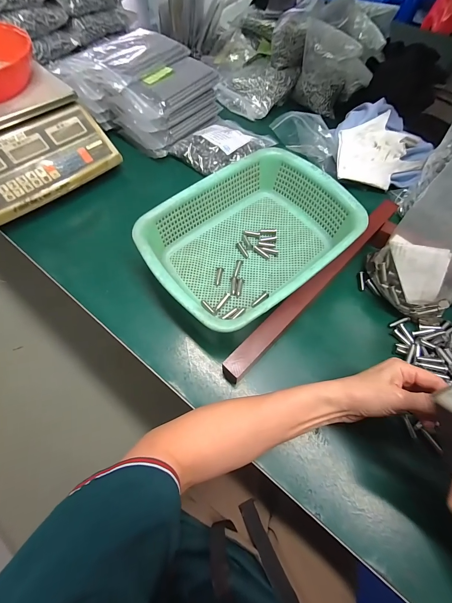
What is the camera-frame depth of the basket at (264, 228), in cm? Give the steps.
Edges: (164, 289), (332, 178)
True size across the view ≈ 30.8 cm
Apparent size = √((332 - 164)² + (289 - 178)²) = 201 px
Focal length ≈ 270 px
Depth = focal length × true size / apparent size = 270 × 30.8 / 201 = 41.4 cm
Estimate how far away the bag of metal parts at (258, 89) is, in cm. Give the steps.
Edges: (237, 115), (299, 68)
True size across the view ≈ 18.5 cm
Apparent size = √((299 - 237)² + (115 - 68)²) = 78 px
Depth = focal length × true size / apparent size = 270 × 18.5 / 78 = 64.0 cm
